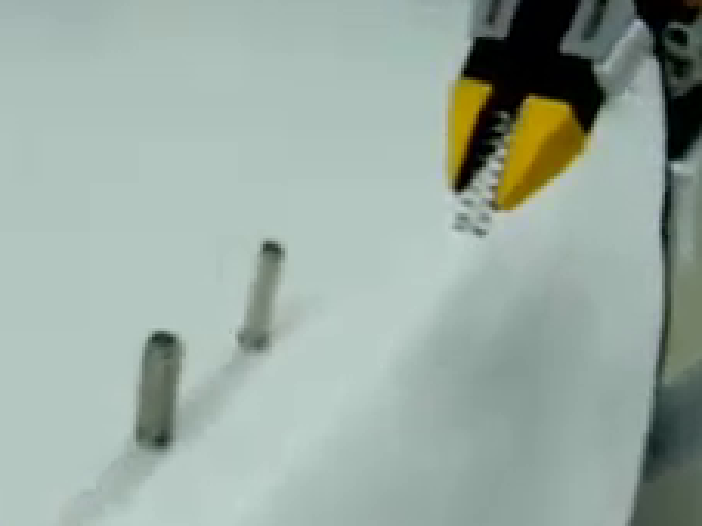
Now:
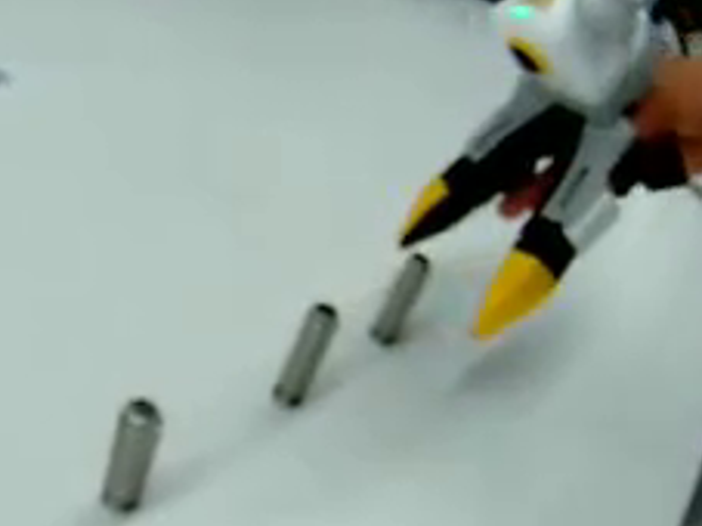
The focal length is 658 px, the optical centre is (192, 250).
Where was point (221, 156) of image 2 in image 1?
[60, 172]
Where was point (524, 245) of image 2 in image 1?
moved
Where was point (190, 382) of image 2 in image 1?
[39, 441]
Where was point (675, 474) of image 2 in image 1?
[620, 422]
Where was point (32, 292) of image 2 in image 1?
out of view
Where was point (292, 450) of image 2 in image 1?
[162, 498]
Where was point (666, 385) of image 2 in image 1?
[592, 321]
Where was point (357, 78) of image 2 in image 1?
[208, 56]
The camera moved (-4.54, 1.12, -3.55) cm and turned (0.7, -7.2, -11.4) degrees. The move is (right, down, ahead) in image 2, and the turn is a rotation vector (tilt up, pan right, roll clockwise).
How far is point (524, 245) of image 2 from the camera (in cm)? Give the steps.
Match in image 1: it moved, so can't triangulate
Depth ≈ 29.9 cm
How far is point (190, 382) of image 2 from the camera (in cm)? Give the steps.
Match in image 1: (39, 441)
Lens distortion: too large to triangulate
Depth ≈ 30.7 cm
